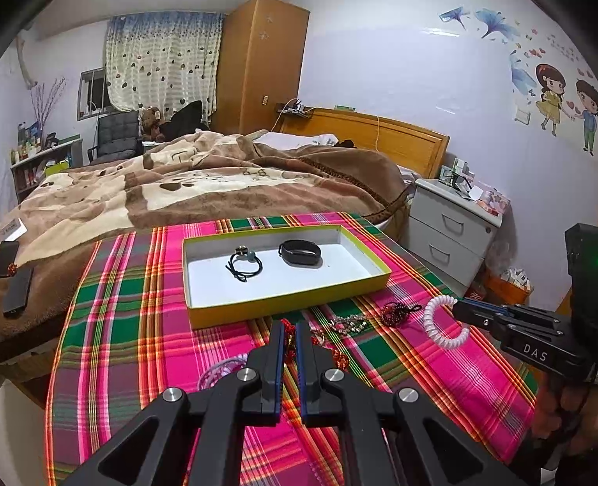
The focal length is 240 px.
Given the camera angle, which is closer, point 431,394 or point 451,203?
point 431,394

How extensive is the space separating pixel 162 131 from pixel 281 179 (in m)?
1.723

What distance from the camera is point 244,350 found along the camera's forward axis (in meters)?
0.223

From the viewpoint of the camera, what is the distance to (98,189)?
2.211 ft

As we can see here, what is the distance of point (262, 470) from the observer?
120mm

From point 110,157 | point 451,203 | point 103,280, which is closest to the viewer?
point 103,280

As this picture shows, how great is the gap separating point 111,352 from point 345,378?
9.81 inches

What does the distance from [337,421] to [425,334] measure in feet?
0.888

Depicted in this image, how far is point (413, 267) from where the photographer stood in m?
0.417

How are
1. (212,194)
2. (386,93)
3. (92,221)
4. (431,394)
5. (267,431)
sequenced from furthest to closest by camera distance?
(386,93) > (212,194) > (92,221) > (431,394) > (267,431)

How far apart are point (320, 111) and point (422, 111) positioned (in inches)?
32.90

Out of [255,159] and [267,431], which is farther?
[255,159]

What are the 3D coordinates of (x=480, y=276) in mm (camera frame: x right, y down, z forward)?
(880, 140, 909)

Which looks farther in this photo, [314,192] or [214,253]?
[314,192]

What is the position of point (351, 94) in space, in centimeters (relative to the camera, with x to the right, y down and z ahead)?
(39.8, -114.1, 154.0)

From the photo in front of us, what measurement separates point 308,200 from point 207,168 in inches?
22.30

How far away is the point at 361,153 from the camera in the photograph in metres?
1.003

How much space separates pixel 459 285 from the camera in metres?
0.836

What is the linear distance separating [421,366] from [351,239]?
0.815 ft

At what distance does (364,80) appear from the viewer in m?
1.414

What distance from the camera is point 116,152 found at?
64.33 inches

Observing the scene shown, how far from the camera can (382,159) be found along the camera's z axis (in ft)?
3.126

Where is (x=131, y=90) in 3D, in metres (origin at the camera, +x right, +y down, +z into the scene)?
(-1.622, -1.585, 1.580)
